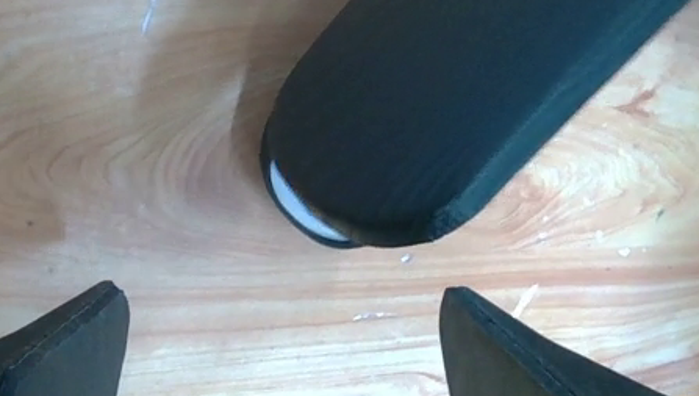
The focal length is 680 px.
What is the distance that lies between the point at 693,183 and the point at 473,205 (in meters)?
0.248

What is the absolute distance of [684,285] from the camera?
36.4cm

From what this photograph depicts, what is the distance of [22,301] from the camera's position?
15.8cm

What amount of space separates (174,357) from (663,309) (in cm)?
26.9

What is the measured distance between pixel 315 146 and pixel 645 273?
0.805 ft

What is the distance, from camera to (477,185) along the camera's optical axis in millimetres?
126

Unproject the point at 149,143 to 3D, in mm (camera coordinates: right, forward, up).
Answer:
(-50, 165, 14)

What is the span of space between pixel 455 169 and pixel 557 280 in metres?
0.184

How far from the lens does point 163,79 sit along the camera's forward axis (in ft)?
0.532

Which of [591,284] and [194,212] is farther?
[591,284]

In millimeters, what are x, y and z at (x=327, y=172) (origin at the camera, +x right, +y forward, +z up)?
(-5, 139, 5)

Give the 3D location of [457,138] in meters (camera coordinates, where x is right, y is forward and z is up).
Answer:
(0.020, 0.129, 0.011)

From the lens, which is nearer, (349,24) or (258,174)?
(349,24)

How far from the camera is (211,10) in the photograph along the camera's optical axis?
0.163m

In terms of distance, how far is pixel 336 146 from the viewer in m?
0.140

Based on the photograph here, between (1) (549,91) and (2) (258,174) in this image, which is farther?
(2) (258,174)

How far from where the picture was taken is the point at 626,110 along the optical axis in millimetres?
280

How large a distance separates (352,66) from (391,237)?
0.040 metres

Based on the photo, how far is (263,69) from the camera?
0.583ft

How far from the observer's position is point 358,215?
13.2cm

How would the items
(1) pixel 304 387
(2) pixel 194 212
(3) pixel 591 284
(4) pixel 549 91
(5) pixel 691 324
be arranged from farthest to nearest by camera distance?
(5) pixel 691 324 > (3) pixel 591 284 > (1) pixel 304 387 > (2) pixel 194 212 > (4) pixel 549 91

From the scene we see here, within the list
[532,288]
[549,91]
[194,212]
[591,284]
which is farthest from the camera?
[591,284]

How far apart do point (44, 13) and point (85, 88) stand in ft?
0.061
